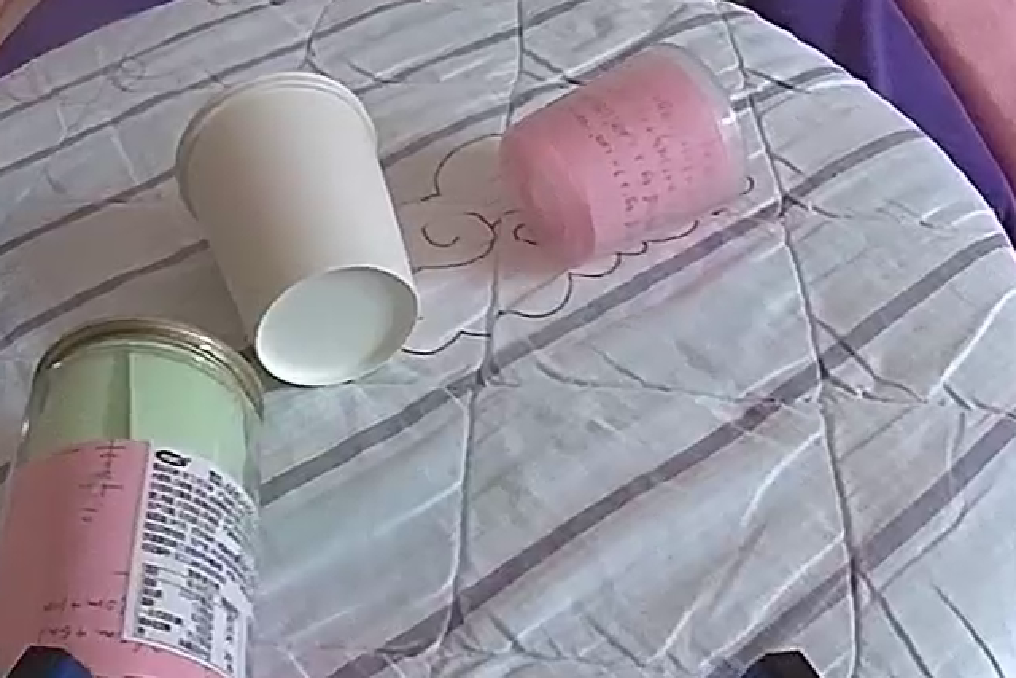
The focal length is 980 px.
To put the pink cup located at 628,156 where the white paper cup located at 298,228 is, should it go right or left in the photo? -> left
Compared with 5.6 inches, is the white paper cup located at 298,228 narrower? True or false? -> true
